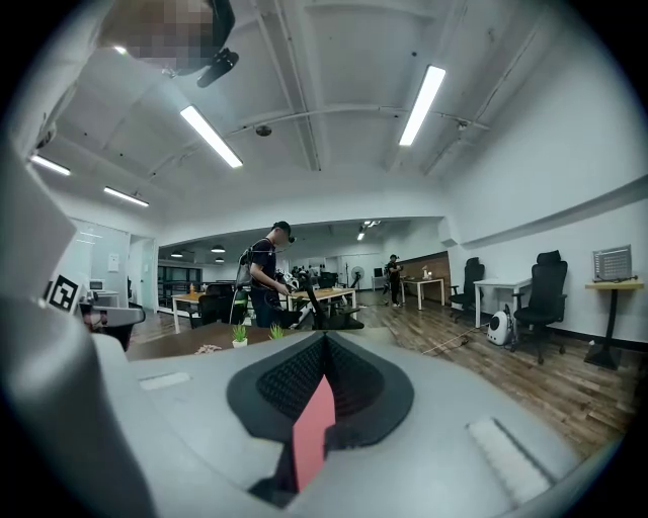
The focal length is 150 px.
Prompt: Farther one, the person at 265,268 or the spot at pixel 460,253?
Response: the spot at pixel 460,253

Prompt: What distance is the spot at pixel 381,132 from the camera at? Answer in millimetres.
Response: 2069 millimetres

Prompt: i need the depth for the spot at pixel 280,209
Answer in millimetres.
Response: 3008 millimetres

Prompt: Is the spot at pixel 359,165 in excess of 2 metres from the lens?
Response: yes

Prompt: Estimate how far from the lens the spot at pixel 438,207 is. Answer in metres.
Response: 2.715 metres

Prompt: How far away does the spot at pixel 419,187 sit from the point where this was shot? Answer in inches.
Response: 109.5 inches

